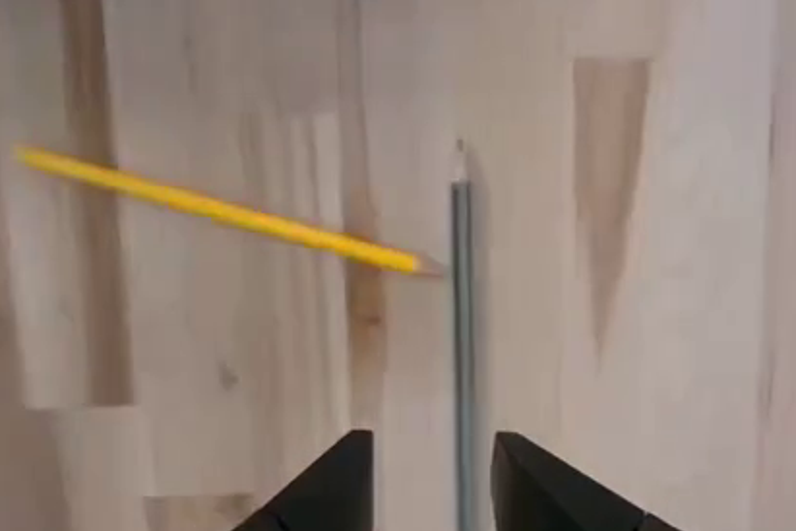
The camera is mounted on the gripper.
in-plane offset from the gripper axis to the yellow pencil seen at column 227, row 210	2.9 inches to the left; 1.0 inches up.
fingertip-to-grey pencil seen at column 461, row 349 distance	6.3 inches.
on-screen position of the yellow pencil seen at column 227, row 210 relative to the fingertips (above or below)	Above.
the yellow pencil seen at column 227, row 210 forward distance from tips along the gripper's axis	6.1 inches.
